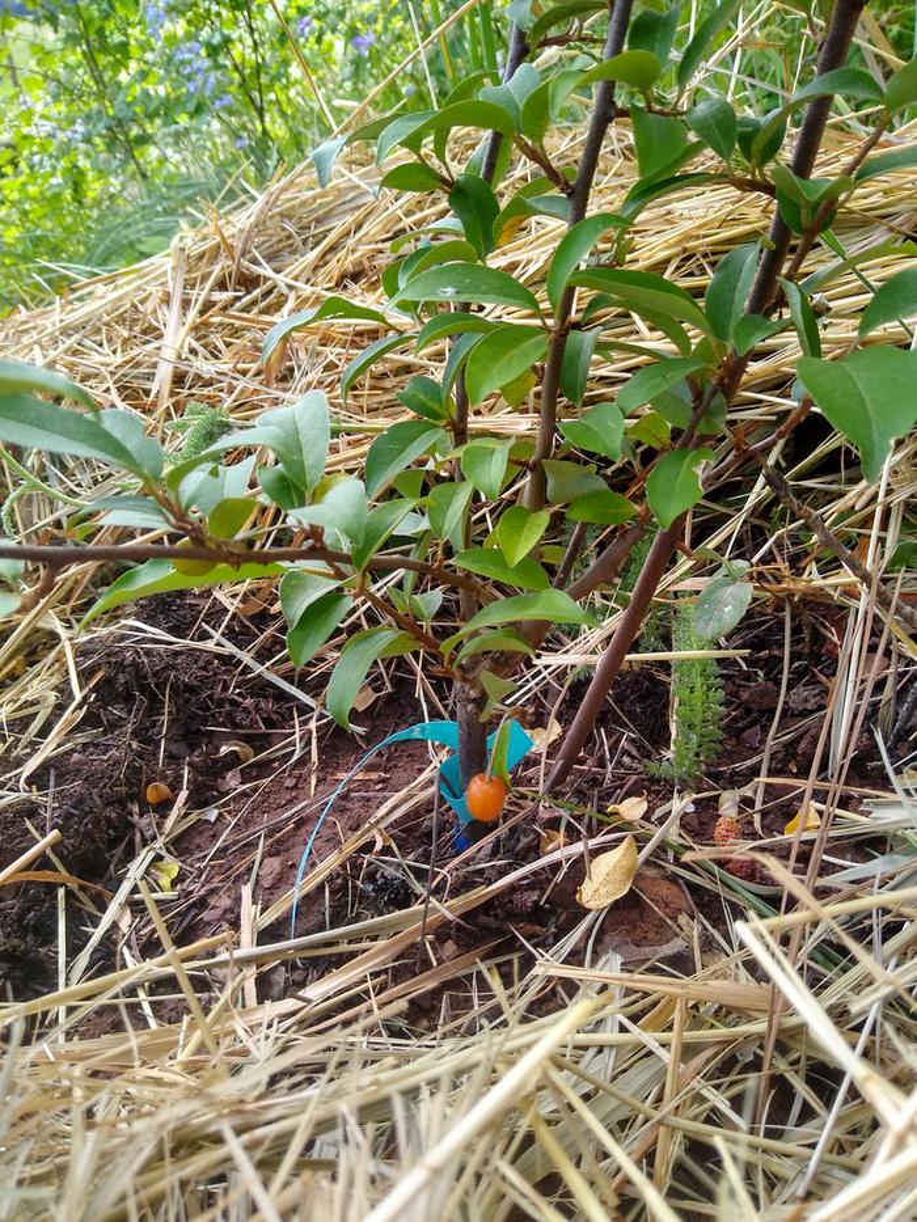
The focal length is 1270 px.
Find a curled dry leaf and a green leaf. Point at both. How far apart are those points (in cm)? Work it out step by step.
Curled dry leaf: at (609, 875), depth ≈ 44.9 cm
Green leaf: at (169, 582), depth ≈ 36.7 cm
Offset across the image ≈ 17.1 cm
Depth offset = 44.9 − 36.7 = 8.2 cm
Total distance = √(offset across the image² + depth offset²) = √(17.1² + 8.2²) = 19.0 cm
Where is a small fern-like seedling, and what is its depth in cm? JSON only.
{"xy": [692, 706], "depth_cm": 48.9}
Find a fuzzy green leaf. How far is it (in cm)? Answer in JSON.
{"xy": [469, 287], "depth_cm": 37.8}
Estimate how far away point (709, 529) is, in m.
0.59
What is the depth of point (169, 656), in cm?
60.8
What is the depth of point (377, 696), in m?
0.59
